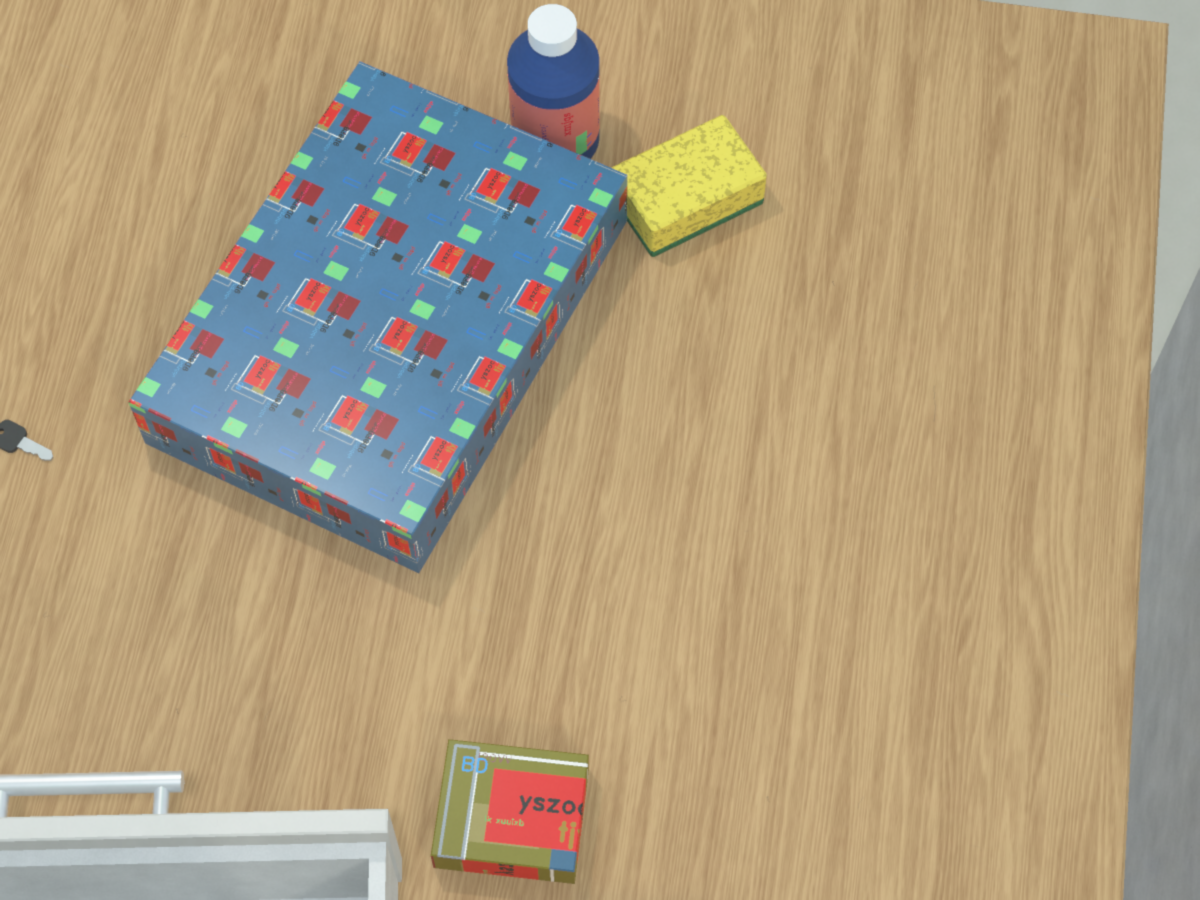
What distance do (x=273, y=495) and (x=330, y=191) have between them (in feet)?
0.648

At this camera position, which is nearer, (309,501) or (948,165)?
(309,501)

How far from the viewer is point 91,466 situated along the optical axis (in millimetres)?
1381

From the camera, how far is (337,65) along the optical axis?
1.516 m

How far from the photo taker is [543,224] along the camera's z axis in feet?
4.569

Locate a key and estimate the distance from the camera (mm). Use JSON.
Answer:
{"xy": [20, 441], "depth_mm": 1386}

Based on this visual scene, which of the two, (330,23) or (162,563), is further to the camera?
(330,23)

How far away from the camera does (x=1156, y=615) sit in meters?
1.790

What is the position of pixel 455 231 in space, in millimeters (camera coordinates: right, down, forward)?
(-90, -135, 1390)

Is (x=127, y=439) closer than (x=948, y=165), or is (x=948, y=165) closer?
(x=127, y=439)

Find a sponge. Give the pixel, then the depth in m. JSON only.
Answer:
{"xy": [691, 185], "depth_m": 1.432}

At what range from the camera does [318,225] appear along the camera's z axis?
54.82 inches

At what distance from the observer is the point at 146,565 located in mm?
1352

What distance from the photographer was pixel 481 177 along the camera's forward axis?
4.620 ft

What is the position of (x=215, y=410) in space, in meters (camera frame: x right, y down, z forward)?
(-0.229, -0.023, 1.335)

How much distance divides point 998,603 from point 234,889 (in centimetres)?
48.9

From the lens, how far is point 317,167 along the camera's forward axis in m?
1.411

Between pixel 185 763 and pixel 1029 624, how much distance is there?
1.648 ft

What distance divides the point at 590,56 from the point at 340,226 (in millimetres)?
189
